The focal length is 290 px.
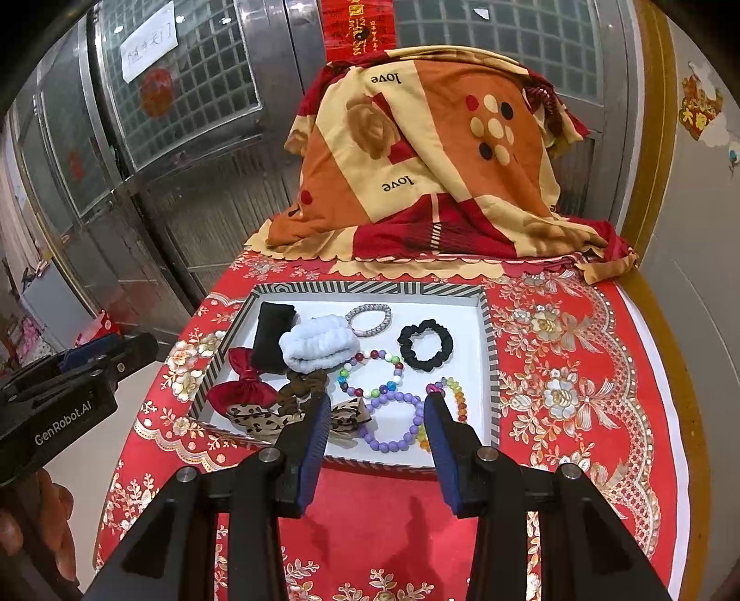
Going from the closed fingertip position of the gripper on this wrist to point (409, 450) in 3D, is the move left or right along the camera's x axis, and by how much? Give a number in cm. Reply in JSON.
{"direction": "right", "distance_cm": 3.4}

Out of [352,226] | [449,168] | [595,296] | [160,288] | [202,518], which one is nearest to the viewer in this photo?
[202,518]

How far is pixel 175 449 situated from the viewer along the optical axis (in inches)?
10.98

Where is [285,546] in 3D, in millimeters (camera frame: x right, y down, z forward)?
(-83, 207, 202)

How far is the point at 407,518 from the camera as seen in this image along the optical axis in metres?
0.21

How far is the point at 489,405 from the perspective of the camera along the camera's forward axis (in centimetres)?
26.2

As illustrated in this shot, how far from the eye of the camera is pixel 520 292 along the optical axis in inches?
14.95

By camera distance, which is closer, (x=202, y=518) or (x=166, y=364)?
(x=202, y=518)

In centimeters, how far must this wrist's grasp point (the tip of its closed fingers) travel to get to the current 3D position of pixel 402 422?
16.3

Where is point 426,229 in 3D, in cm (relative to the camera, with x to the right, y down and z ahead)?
(9.1, -17.0, 46.5)

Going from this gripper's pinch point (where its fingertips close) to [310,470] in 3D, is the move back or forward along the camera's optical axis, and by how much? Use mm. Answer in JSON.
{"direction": "back", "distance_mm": 47}

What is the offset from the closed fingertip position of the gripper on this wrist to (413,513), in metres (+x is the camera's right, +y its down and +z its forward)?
(0.035, 0.131, 0.088)

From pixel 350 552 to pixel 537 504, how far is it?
0.699 ft

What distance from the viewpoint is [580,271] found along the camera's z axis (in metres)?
0.38

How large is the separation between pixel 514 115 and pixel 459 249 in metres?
0.31

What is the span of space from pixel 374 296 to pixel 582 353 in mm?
292

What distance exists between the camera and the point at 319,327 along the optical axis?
312 mm

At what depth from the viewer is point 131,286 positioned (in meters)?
1.17

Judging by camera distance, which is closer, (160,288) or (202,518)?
(202,518)

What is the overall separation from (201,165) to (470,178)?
78.3 centimetres

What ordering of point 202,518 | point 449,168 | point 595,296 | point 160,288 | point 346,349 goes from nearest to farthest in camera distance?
1. point 202,518
2. point 346,349
3. point 595,296
4. point 449,168
5. point 160,288

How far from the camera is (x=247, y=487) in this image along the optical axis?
0.06m

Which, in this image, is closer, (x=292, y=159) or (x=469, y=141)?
(x=469, y=141)

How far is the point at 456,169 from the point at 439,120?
0.377ft

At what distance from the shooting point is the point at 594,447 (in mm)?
217

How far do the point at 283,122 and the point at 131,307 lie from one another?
5.291 ft

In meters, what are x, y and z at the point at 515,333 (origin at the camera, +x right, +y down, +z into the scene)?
(0.182, 0.007, 0.334)
